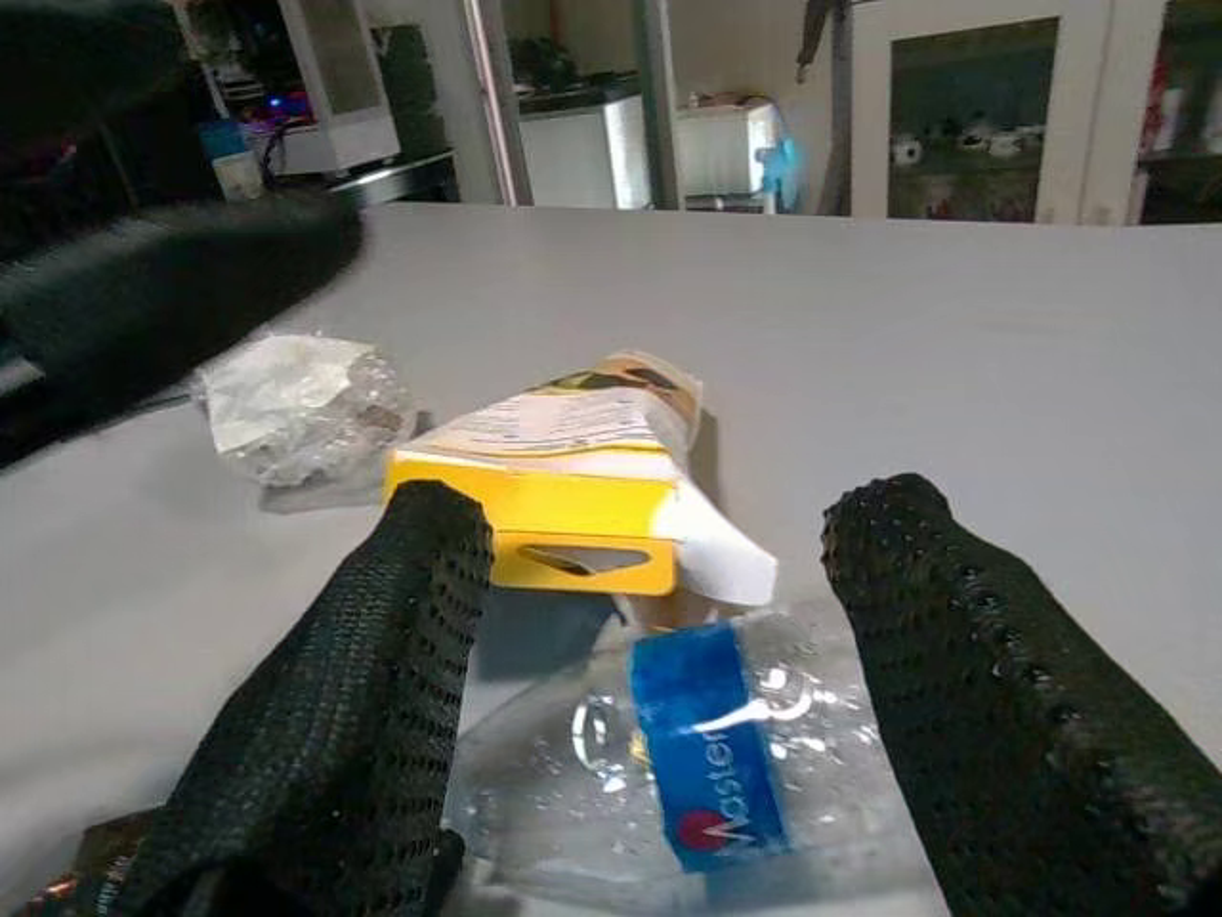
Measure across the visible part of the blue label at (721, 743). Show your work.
Real span: about 2.2 cm
Opposite edges: (652, 760), (760, 735)
Span in pixels = sqrt((760 - 652)^2 + (760 - 735)^2) = 111 px
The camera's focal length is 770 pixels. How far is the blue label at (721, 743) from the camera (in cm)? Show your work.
Depth = focal length * real span / span in pixels = 770 * 2.2 / 111 = 15.3 cm
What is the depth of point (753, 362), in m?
0.398
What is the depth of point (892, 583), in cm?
8.6
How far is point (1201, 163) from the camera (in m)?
1.002
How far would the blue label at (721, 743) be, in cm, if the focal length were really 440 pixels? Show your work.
Depth = focal length * real span / span in pixels = 440 * 2.2 / 111 = 8.7 cm
